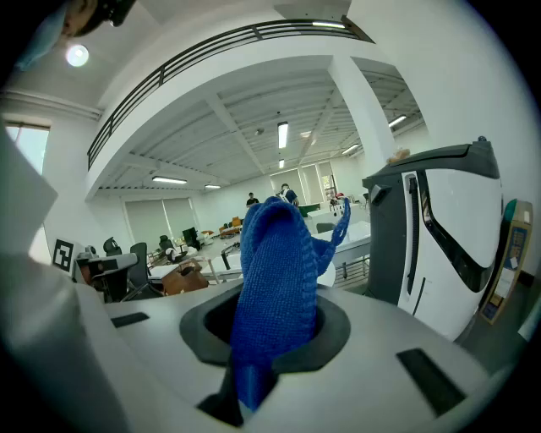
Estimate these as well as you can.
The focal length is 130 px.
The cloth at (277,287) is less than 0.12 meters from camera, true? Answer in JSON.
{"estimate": true}
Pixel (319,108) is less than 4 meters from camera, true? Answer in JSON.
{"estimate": true}
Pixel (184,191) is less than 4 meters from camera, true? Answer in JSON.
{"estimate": false}
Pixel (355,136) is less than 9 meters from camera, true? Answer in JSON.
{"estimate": true}
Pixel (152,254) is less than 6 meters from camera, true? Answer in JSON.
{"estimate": true}
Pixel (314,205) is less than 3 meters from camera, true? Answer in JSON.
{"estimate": false}
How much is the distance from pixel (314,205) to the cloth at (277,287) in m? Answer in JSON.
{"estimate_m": 5.95}
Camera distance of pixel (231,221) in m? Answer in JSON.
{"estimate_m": 5.85}
